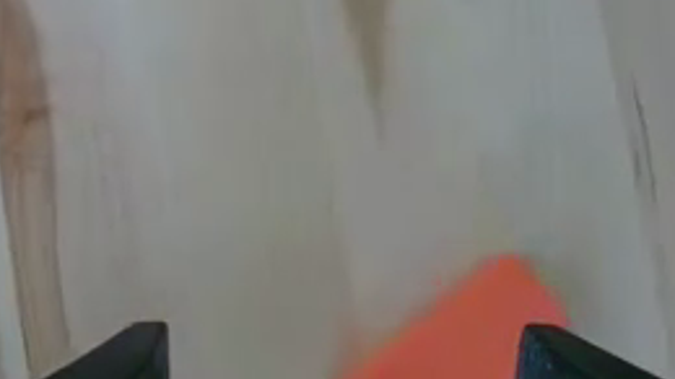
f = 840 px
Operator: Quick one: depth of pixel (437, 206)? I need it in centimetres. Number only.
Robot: 25.2
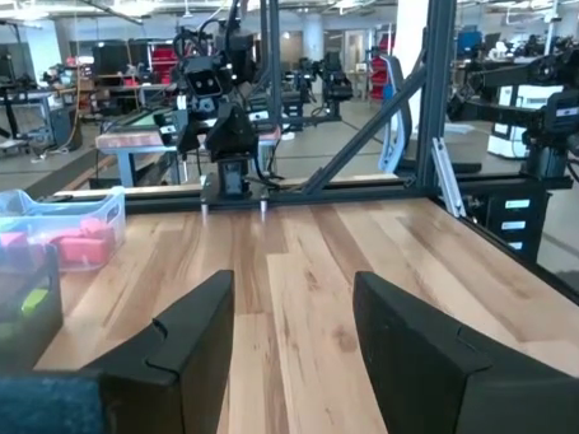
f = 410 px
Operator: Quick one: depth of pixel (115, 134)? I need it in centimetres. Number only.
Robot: 184.8
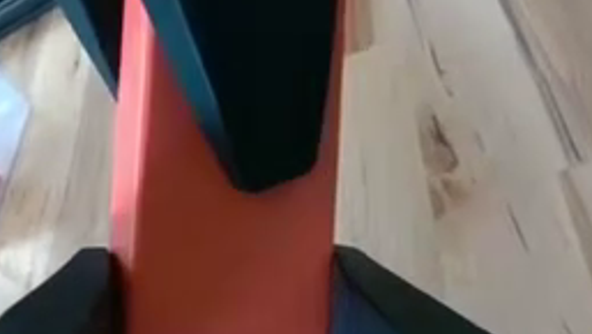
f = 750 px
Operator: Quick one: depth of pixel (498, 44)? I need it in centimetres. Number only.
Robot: 33.3
